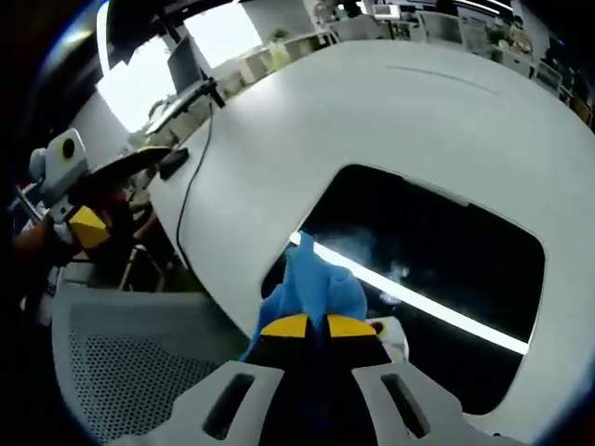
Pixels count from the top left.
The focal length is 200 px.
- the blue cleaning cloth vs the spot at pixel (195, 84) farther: spot at pixel (195, 84)
